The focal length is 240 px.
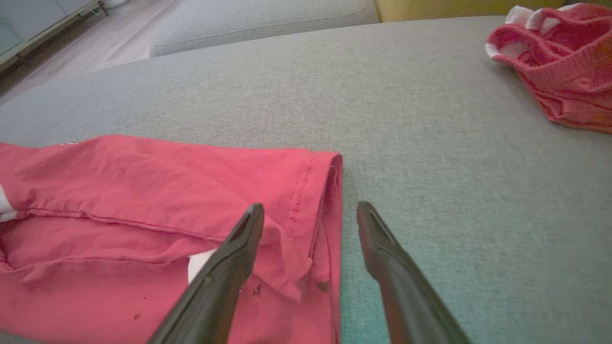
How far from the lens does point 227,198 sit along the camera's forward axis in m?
0.147

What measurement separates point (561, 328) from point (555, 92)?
0.530 ft

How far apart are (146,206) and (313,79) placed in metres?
0.190

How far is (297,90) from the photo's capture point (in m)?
0.234

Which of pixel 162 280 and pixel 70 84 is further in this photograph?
pixel 70 84

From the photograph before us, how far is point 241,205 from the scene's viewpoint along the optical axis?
142mm

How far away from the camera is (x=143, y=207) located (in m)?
0.163

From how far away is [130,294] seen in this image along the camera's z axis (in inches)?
5.55

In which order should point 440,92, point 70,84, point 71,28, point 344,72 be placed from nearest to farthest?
1. point 440,92
2. point 344,72
3. point 70,84
4. point 71,28

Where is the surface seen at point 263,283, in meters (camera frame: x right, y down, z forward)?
(-0.025, 0.053, 0.135)

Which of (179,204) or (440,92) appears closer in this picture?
(179,204)

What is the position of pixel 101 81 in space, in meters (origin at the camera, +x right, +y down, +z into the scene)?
(-0.305, -0.162, 0.337)

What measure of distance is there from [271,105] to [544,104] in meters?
0.226

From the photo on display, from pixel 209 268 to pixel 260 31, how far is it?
56.6 centimetres

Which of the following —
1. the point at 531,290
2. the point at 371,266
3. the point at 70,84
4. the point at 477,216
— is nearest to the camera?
the point at 371,266

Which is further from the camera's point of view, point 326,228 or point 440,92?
point 440,92

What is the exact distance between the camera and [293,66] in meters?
0.266

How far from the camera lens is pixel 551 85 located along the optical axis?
6.42 inches

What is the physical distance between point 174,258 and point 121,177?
0.293ft

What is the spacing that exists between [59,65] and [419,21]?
2468 millimetres

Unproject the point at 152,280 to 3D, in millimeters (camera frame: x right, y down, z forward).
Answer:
(-95, 56, 143)

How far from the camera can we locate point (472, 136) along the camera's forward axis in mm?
176

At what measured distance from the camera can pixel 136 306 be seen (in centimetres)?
13.6
